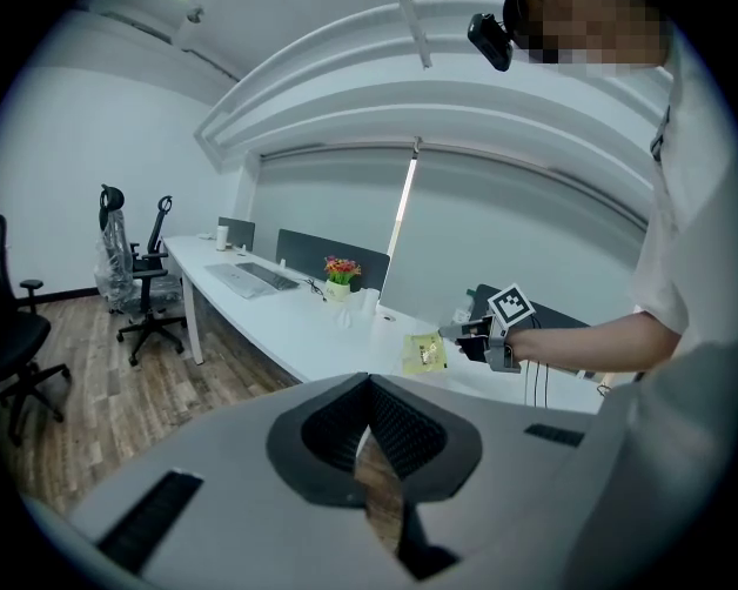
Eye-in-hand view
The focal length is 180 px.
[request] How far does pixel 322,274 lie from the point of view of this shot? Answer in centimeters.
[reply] 98.4
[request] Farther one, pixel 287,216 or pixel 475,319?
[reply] pixel 287,216
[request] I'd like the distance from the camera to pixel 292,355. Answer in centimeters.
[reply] 38.7
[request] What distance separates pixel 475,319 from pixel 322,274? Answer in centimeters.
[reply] 80.5
